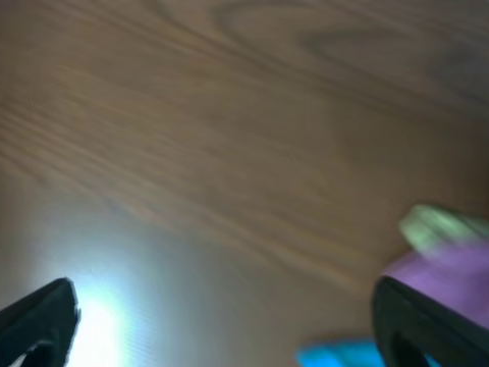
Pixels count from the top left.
how far ahead along the gripper direction is the purple cloth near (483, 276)
Measure in inches.
6.6 inches.
Exercise: find the lateral displacement from the fingertips to the purple cloth. Measure in inches.
Right by 9.6 inches.
